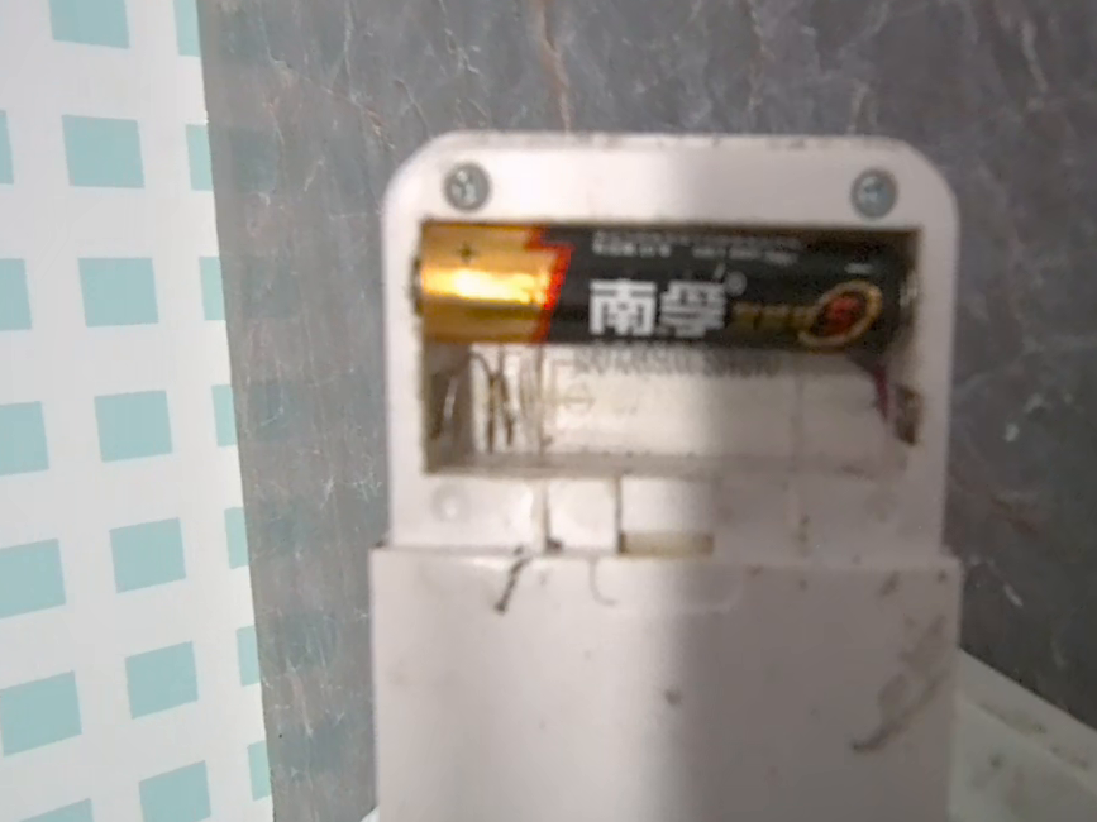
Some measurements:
<question>Where along the depth axis is the battery located at (806, 291), counting from the camera?</question>
<answer>75mm</answer>
<question>Work out how long the battery located at (806, 291) is.</question>
<answer>44mm</answer>
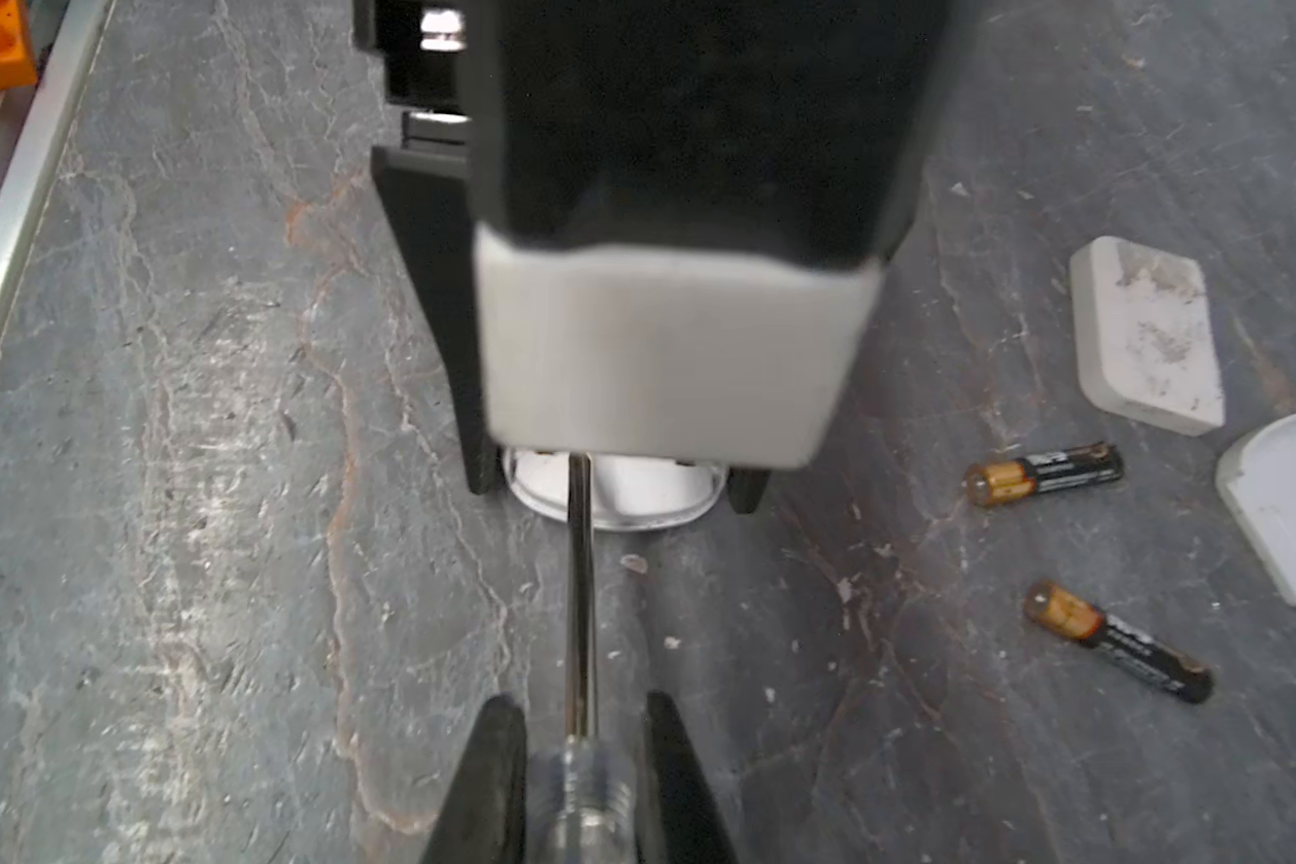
<question>Where along the depth axis is the white block located at (1150, 375), counting from the camera?</question>
<answer>203mm</answer>
